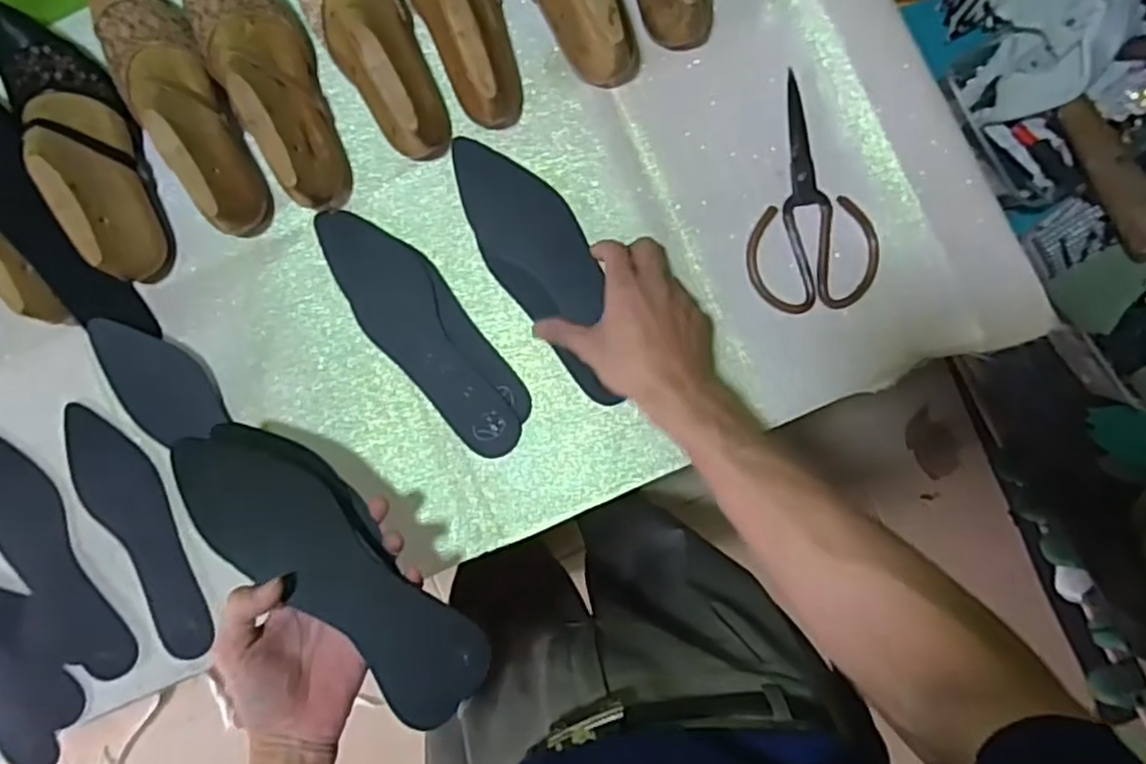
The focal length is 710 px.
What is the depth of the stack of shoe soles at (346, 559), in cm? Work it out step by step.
Edges: (182, 440), (455, 713)
True size ≈ 28.5 cm
Size in the image = √((455 - 182)² + (713 - 440)²) = 386 px
Distance = focal length × true size / size in the image = 710 × 28.5 / 386 = 52.4 cm
